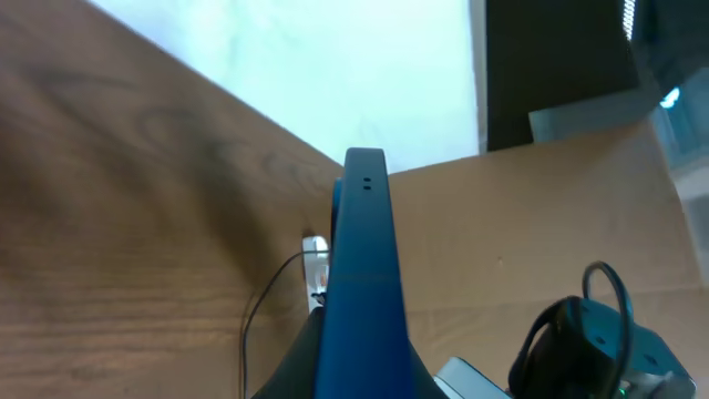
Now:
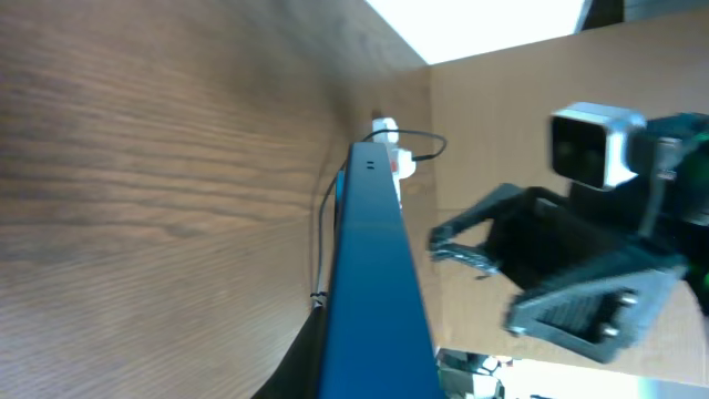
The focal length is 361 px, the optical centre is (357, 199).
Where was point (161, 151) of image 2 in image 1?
[77, 298]
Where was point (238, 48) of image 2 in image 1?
[166, 196]
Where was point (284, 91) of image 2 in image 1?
[209, 226]
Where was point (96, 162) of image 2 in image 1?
[7, 318]
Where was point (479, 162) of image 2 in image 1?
[412, 267]
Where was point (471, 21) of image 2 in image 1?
[390, 149]
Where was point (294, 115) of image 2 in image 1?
[218, 246]
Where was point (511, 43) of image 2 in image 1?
[429, 163]
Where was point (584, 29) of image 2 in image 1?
[490, 150]
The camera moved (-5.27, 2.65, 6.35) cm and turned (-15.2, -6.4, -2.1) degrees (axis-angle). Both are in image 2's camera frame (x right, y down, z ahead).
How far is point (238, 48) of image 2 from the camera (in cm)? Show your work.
Match in image 1: (166, 196)
Lens distortion: small
Without the rotation = (166, 196) rotated by (15.2, 6.4, 2.1) degrees = (211, 94)
Parallax in y = 94 - 48 = 46 px
Pixels from centre = 94 - 199 = -105 px
Depth = (focal length × move down - pixels from centre × move ahead) / parallax = (361 × 2.65 - (-105) × 6.35) / 46 = (956.65 - (-666.75)) / 46 = 1623.4 / 46 = 35.3 cm
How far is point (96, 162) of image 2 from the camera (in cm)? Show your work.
Match in image 1: (7, 318)
Lens distortion: small
Without the rotation = (7, 318) rotated by (15.2, 6.4, 2.1) degrees = (88, 202)
Parallax in y = 202 - 162 = 40 px
Pixels from centre = 202 - 199 = 3 px
Depth = (focal length × move down - pixels from centre × move ahead) / parallax = (361 × 2.65 - 3 × 6.35) / 40 = (956.65 - 19.05) / 40 = 937.6 / 40 = 23.4 cm
